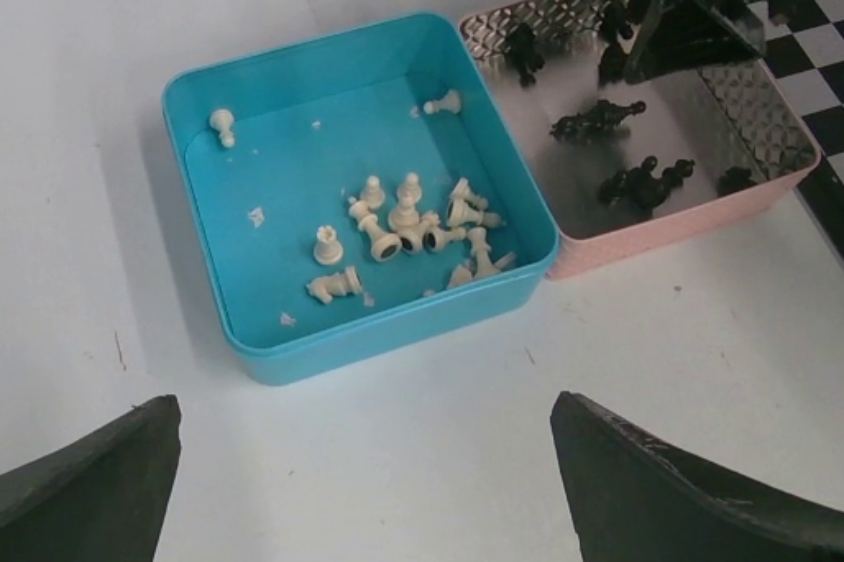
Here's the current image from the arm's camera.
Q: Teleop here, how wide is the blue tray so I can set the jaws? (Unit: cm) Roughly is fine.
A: 20 centimeters.
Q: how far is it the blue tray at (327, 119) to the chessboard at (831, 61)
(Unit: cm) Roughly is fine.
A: 35 centimeters.
